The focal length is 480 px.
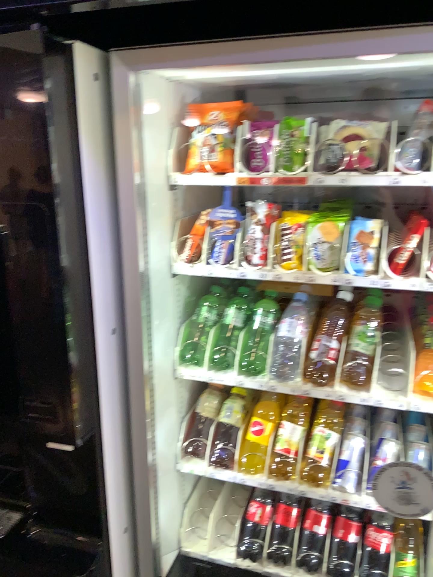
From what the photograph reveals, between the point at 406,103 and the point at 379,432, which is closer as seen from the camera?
the point at 406,103

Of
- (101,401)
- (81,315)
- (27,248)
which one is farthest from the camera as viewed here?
(101,401)

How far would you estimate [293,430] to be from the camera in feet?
4.05

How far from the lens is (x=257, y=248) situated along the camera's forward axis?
110 cm

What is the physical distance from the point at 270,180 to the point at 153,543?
922 mm

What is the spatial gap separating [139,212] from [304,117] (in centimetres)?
47

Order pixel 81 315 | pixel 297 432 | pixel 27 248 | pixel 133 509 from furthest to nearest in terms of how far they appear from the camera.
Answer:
pixel 297 432
pixel 133 509
pixel 81 315
pixel 27 248

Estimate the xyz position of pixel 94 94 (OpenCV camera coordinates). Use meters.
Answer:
(-0.23, -0.36, 0.93)

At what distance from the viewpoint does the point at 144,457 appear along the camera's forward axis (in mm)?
1117

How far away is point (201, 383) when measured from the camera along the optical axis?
1.35m

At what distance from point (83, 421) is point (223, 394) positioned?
0.45 metres

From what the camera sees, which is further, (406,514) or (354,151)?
(406,514)

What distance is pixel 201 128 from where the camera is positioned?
0.98 m

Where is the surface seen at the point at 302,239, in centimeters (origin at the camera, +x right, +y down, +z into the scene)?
(19, -10, 107)

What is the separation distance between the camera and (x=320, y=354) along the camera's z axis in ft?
3.80

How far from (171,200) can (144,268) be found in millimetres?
170

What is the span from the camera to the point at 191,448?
1326mm

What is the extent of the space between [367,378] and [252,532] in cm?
55

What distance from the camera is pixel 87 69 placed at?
0.90 metres

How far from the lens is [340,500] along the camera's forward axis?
1.19m

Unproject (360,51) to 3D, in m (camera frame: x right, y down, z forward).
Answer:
(0.23, -0.37, 0.76)

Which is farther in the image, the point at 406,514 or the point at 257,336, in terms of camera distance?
the point at 257,336

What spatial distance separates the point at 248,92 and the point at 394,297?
2.38 feet
